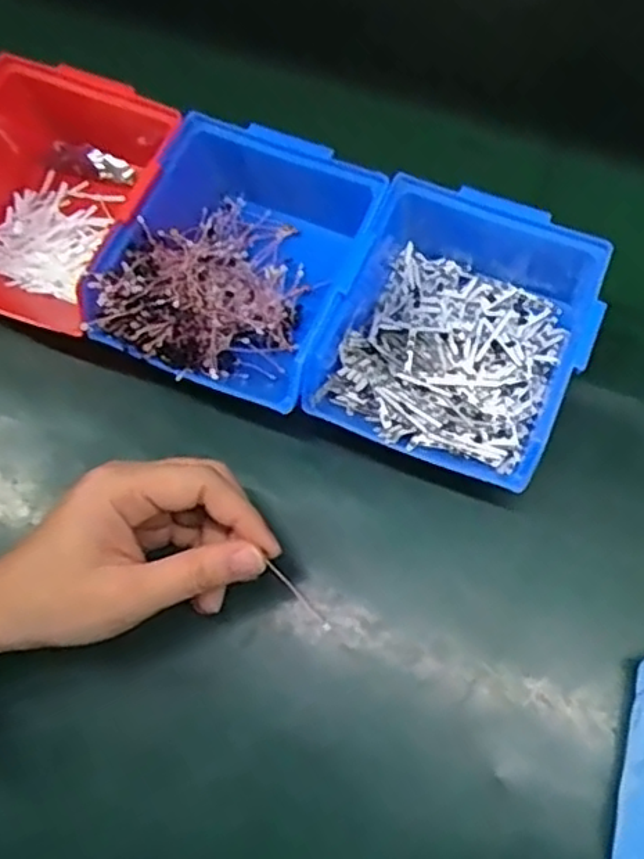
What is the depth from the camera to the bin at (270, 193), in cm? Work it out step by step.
Edges: (288, 134), (198, 385)
Physical size across the view ≈ 15.1 cm
Apparent size = √((288 − 198)² + (385 − 134)²) = 267 px
Focal length ≈ 780 px
Distance = focal length × physical size / apparent size = 780 × 15.1 / 267 = 44.1 cm
